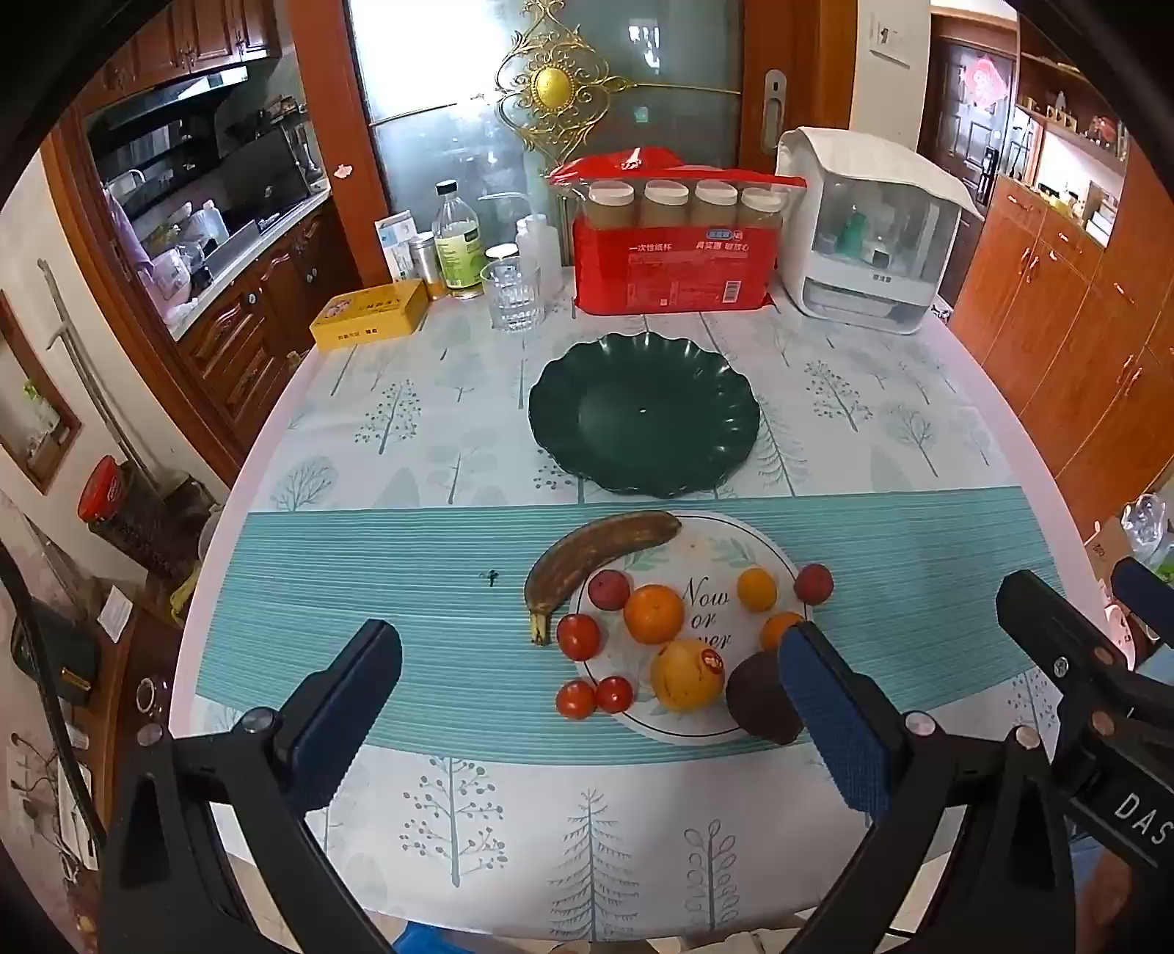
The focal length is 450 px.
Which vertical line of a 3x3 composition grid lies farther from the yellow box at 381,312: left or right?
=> right
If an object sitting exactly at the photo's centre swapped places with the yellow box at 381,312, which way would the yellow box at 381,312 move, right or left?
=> right
